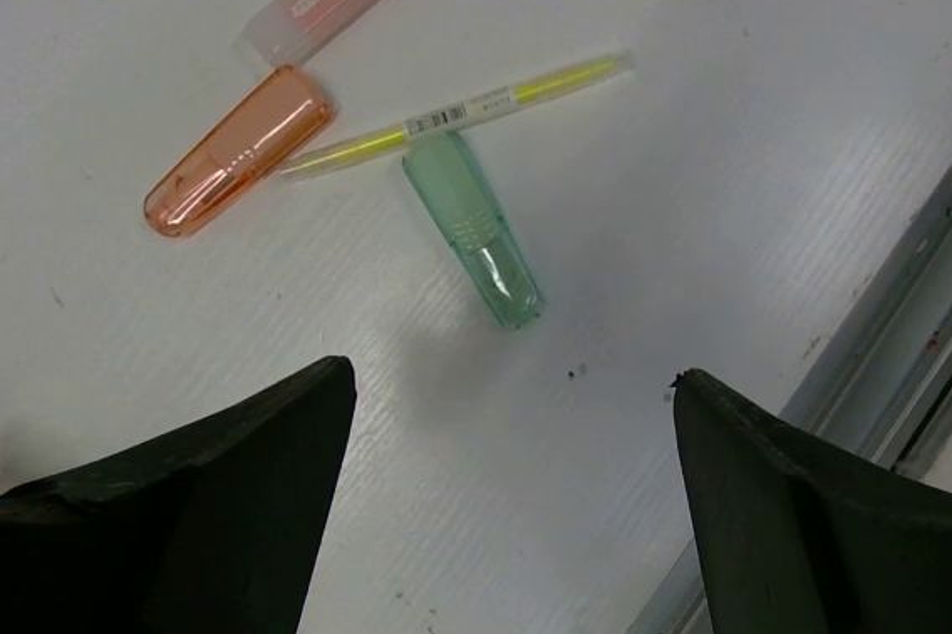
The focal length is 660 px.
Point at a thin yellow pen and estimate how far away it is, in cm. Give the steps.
Location: (508, 99)
Opposite edges: (283, 175), (633, 58)
Apparent size = √((633 - 283)² + (175 - 58)²) = 369 px
Physical size ≈ 15.4 cm
Distance = focal length · physical size / apparent size = 660 · 15.4 / 369 = 27.5 cm
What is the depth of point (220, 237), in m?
0.266
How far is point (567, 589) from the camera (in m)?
0.277
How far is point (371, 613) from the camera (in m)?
0.270
